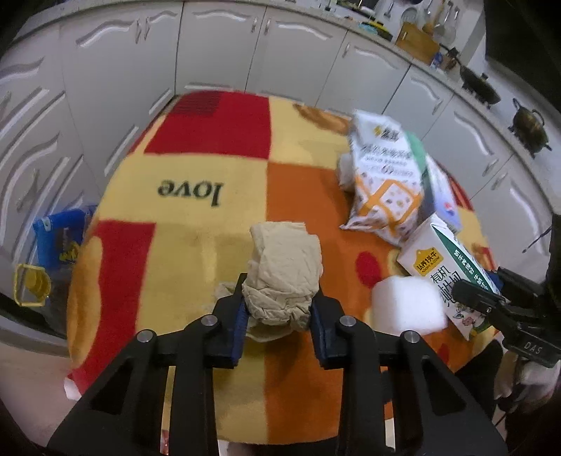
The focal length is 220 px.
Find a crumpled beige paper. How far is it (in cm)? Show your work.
Location: (284, 274)
Opposite edges: (246, 277), (319, 287)
Size in the image = sqrt((319 - 246)**2 + (287 - 277)**2) = 74 px
Actual size ~ 3.4 cm
Depth = focal length * actual size / size in the image = 220 * 3.4 / 74 = 10.1 cm
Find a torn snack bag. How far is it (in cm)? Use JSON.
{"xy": [385, 182], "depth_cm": 17.8}
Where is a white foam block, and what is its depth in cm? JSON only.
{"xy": [406, 305], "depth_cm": 12.0}
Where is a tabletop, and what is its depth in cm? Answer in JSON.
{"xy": [210, 158], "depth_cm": 19.0}
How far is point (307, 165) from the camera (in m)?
0.22
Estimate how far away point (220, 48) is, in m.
0.86
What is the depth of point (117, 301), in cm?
10.3
